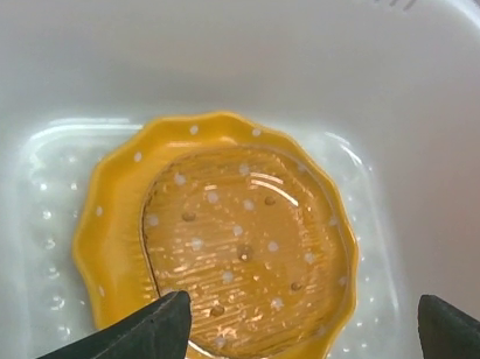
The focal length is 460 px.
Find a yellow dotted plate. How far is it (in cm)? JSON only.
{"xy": [211, 206], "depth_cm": 31.8}
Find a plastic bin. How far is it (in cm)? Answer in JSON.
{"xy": [375, 64], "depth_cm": 32.4}
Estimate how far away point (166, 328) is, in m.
0.125
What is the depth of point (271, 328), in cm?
31.8
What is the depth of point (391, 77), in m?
0.334
